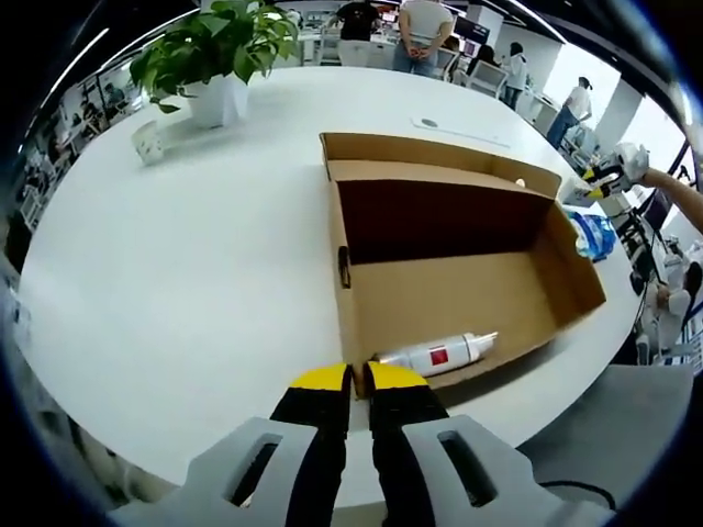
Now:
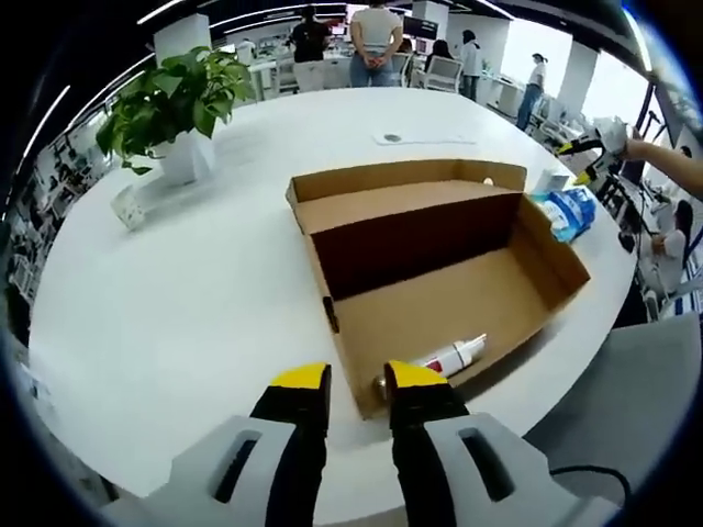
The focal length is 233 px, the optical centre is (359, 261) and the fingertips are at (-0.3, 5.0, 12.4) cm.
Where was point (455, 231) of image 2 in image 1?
[483, 219]
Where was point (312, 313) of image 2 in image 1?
[323, 274]
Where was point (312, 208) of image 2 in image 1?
[340, 164]
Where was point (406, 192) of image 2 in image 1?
[440, 171]
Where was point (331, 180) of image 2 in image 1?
[364, 143]
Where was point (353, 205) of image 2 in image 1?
[384, 169]
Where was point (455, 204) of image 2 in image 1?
[489, 190]
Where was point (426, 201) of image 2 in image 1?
[461, 180]
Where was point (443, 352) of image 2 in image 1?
[452, 342]
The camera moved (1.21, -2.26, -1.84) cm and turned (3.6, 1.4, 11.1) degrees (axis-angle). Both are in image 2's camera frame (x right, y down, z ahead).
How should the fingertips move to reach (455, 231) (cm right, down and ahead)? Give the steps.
Same point in image 1: (483, 219)
Lens distortion: too large to triangulate
Estimated depth ≈ 26.0 cm
Right of the camera ≈ 11.4 cm
Down from the camera ≈ -3.6 cm
From the fingertips = (right, down, depth) − fingertips = (11.4, -3.6, 26.0) − (-0.3, 5.0, 12.4) = (11.7, -8.6, 13.6) cm
Between the fingers? no
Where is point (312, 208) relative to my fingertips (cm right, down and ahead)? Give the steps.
Same point in image 1: (340, 164)
Lens distortion: too large to triangulate
Estimated depth ≈ 27.9 cm
Right of the camera ≈ -5.8 cm
Down from the camera ≈ -6.6 cm
From the fingertips = (right, down, depth) − fingertips = (-5.8, -6.6, 27.9) − (-0.3, 5.0, 12.4) = (-5.5, -11.6, 15.5) cm
Between the fingers? no
